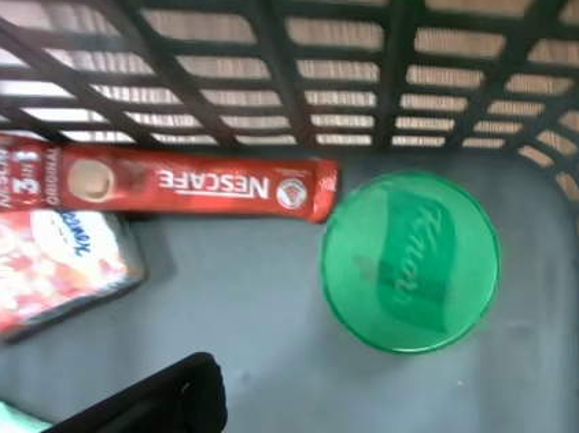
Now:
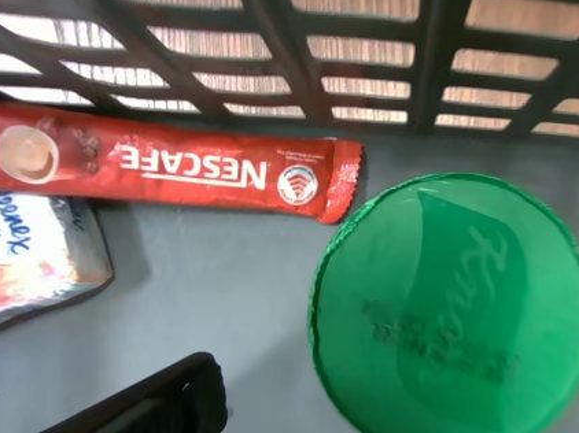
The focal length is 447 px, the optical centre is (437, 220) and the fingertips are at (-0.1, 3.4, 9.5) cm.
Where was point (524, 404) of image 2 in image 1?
[459, 315]
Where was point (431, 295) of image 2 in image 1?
[396, 249]
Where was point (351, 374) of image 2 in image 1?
[349, 302]
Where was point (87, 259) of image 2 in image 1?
[132, 259]
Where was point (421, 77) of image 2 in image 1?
[380, 112]
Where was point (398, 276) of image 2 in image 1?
[374, 239]
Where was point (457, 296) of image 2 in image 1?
[413, 249]
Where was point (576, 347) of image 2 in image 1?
[490, 279]
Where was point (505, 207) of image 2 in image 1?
[439, 192]
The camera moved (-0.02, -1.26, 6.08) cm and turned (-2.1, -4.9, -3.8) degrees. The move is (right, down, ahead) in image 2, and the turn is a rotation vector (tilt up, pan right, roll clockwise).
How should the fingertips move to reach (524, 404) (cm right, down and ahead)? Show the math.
Match in image 1: (459, 315)
Lens distortion: small
With the camera's turn undone = (459, 315) rotated by (2.1, 4.9, 3.8) degrees = (491, 301)
Parallax in y = 301 - 404 = -103 px
Pixels from centre = 301 - 220 = 81 px
Depth = (focal length × move down - pixels from centre × move ahead) / parallax = (447 × (-1.26) - 81 × 6.08) / (-103) = (-563.22 - 492.48) / (-103) = -1055.7 / (-103) = 10.2 cm
Right of the camera = (x - centre x) × depth / focal length = (524 - 437) × 10.2 / 447 = 2.0 cm
Down from the camera = (y - centre y) × depth / focal length = (404 - 220) × 10.2 / 447 = 4.2 cm
From the fingertips = (right, down, depth) - fingertips = (2.0, 4.2, 10.2) - (-0.1, 3.4, 9.5) = (2.1, 0.8, 0.7) cm
Is that point where the fingertips would close? maybe
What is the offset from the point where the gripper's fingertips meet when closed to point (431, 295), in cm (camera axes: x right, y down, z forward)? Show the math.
Match in image 1: (396, 249)
Lens distortion: small
With the camera's turn undone = (396, 249) rotated by (2.1, 4.9, 3.8) degrees = (433, 231)
Parallax in y = 231 - 295 = -64 px
Pixels from centre = 231 - 220 = 11 px
Depth = (focal length × move down - pixels from centre × move ahead) / parallax = (447 × (-1.26) - 11 × 6.08) / (-64) = (-563.22 - 66.88) / (-64) = -630.1 / (-64) = 9.8 cm
Right of the camera = (x - centre x) × depth / focal length = (431 - 437) × 9.8 / 447 = -0.1 cm
Down from the camera = (y - centre y) × depth / focal length = (295 - 220) × 9.8 / 447 = 1.6 cm
From the fingertips = (right, down, depth) - fingertips = (-0.1, 1.6, 9.8) - (-0.1, 3.4, 9.5) = (0.0, -1.8, 0.3) cm
Is that point where the fingertips would close? maybe
